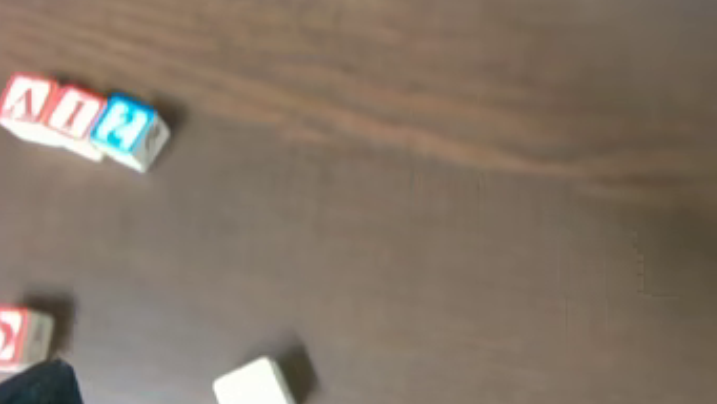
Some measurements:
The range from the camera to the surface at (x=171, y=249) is sixteen inches.
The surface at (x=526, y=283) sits sixteen inches from the camera.
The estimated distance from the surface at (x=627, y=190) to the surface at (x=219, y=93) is ten inches.
